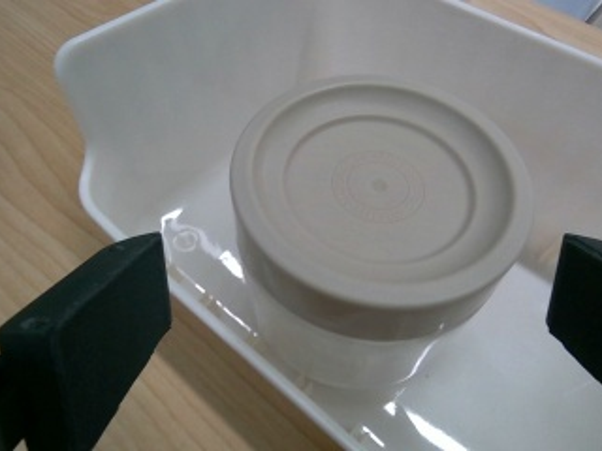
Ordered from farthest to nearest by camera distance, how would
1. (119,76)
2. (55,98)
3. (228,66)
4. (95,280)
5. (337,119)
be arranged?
(55,98) > (228,66) > (119,76) > (337,119) > (95,280)

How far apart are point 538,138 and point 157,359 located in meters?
0.18

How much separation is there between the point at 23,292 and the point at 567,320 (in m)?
0.20

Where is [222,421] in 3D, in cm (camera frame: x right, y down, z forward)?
(-2.9, 7.4, 15.3)

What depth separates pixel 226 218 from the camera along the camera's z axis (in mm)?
204

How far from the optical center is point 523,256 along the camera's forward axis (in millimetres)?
188

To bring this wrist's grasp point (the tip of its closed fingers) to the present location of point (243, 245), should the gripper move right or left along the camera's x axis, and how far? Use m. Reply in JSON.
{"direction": "left", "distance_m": 0.028}

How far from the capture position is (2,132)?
241mm

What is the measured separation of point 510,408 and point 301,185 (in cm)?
12.4

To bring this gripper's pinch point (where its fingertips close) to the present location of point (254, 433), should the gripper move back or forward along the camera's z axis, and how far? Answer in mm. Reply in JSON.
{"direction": "forward", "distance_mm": 39}

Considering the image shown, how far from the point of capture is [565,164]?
0.16 meters

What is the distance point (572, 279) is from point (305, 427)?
4.36 inches

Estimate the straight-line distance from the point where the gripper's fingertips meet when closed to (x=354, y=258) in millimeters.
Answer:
19

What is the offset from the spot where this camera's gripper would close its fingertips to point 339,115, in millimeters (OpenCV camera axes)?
(-3, -41, 9)

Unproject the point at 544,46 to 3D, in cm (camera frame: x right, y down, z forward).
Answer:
(8.8, -6.5, 14.2)

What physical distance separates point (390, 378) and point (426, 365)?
0.02 meters

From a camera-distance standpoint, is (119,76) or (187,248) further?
(187,248)

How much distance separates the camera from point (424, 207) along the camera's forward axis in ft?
0.34

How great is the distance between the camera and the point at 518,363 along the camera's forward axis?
0.16 m

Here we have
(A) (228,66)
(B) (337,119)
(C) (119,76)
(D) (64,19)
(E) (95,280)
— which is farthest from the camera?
(D) (64,19)

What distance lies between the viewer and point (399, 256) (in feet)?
0.31

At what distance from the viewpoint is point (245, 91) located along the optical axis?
0.666 feet

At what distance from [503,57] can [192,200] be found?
153 millimetres

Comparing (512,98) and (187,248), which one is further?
(187,248)

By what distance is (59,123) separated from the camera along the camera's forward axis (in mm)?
245

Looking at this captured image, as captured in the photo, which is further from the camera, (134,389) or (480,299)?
(134,389)

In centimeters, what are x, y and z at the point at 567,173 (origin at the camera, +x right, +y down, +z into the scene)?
(10.8, -2.1, 16.0)
